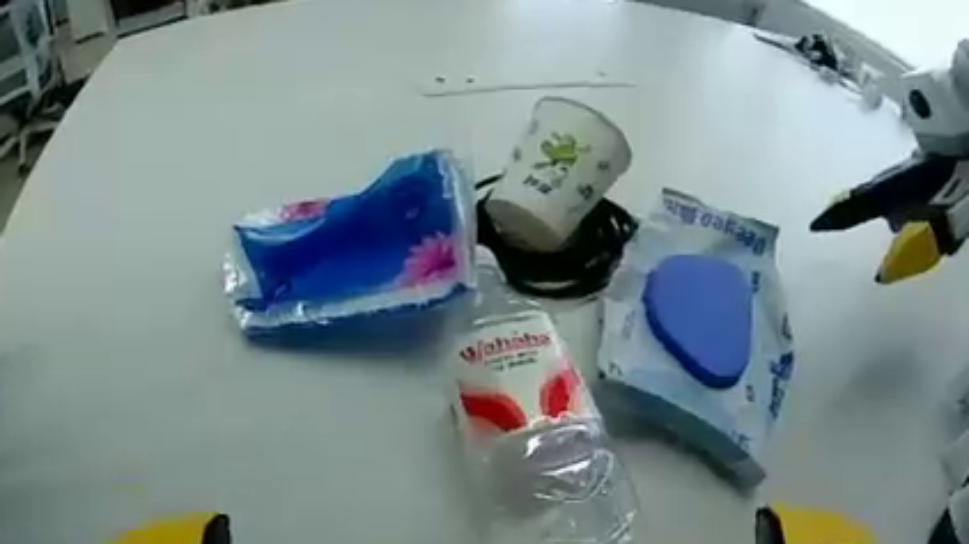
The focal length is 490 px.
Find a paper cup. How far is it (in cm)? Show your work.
Location: (572, 150)
Endpoints: (513, 155), (601, 199)
Span in the image = √((601 - 513)² + (199 - 155)²) = 98 px
Physical span ≈ 5.9 cm
Distance from the camera = focal length × physical span / span in the image = 490 × 5.9 / 98 = 29.5 cm
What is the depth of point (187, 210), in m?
0.305
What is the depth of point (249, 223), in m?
0.247
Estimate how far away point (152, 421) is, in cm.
19.4
